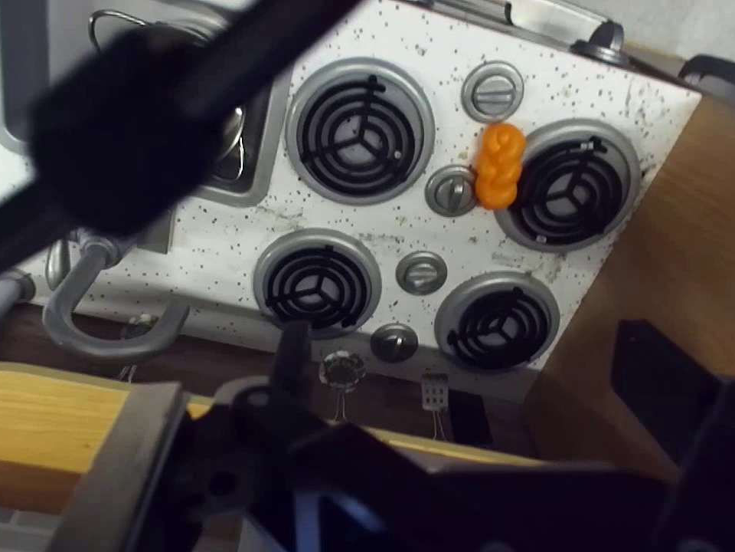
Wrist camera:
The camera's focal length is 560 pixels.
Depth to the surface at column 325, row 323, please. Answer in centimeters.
Looks like 60.2 cm.
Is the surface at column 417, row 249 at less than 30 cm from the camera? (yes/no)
No
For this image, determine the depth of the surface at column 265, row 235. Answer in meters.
It's roughly 0.563 m from the lens.
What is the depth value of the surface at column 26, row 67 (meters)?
Maybe 0.500 m.
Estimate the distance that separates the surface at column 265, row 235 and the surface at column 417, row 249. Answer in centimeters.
Roughly 15.4 cm in a straight line.
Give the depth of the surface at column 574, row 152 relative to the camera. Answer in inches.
Estimated at 19.5 in.
